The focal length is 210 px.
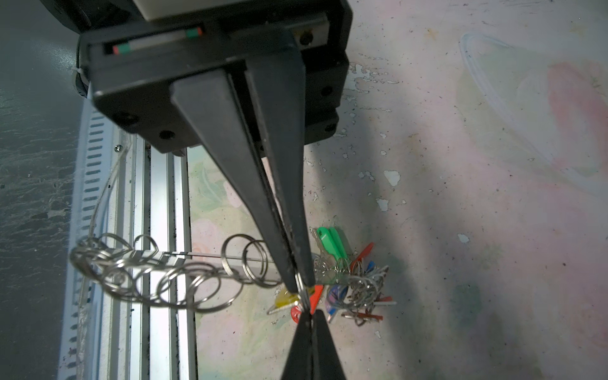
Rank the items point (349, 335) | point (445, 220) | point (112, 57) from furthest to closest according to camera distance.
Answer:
point (445, 220), point (349, 335), point (112, 57)

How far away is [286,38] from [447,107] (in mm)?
293

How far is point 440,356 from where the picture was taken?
0.211 m

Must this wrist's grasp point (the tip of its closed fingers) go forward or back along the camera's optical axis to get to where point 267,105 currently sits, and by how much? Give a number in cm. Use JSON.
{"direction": "back", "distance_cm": 2.0}

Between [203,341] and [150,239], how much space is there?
119 mm

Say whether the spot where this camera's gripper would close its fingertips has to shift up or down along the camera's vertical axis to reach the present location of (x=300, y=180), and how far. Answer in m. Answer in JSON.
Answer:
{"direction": "up", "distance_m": 0.056}

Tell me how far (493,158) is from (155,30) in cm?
34.2

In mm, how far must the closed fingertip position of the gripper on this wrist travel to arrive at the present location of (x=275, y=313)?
146

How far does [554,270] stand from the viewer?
9.11 inches

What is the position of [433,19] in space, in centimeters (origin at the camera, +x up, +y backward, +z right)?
(25.9, -33.0, 19.0)

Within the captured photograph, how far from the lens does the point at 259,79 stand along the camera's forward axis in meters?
0.073

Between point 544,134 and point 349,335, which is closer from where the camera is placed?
point 349,335

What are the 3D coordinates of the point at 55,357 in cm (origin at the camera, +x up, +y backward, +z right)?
(-14.9, -21.5, -25.6)

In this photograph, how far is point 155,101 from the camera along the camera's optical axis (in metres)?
0.074

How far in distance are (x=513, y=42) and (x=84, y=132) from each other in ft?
2.013

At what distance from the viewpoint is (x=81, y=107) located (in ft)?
0.966

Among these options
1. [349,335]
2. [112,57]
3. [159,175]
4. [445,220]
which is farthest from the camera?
[159,175]

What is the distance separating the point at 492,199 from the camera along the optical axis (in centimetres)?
25.3

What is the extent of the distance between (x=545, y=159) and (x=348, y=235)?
10.40 inches

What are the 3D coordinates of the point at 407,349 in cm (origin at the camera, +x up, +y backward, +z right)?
(-14.0, -21.3, 9.7)

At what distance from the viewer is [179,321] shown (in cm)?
22.4

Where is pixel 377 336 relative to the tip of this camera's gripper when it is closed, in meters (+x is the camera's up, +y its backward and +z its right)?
(-0.080, -0.122, 0.070)

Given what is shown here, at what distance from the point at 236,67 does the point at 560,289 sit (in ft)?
1.165

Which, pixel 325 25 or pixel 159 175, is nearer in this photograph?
pixel 325 25

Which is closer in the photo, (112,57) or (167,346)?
(112,57)

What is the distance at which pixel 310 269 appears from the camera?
8.8 centimetres

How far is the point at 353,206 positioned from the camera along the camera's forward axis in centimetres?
25.2
